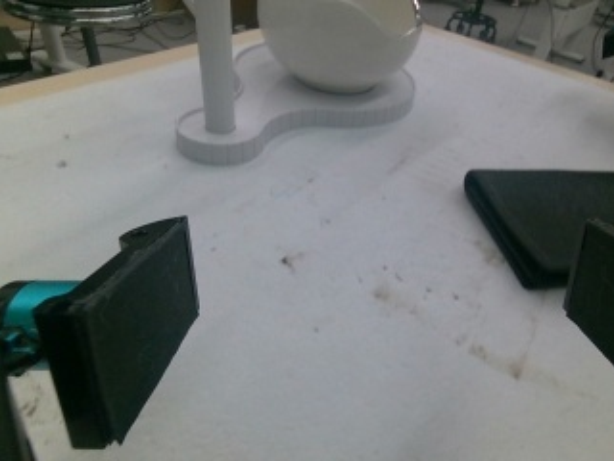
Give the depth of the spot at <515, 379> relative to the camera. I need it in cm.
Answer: Around 17.3 cm.
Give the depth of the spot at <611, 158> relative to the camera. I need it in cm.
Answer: Around 34.4 cm.
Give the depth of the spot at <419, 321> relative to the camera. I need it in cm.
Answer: Around 19.3 cm.
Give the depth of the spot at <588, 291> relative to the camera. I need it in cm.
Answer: Around 8.8 cm.
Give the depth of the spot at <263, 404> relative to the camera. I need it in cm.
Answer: Around 15.8 cm.
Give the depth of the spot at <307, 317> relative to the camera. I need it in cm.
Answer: Around 19.0 cm.
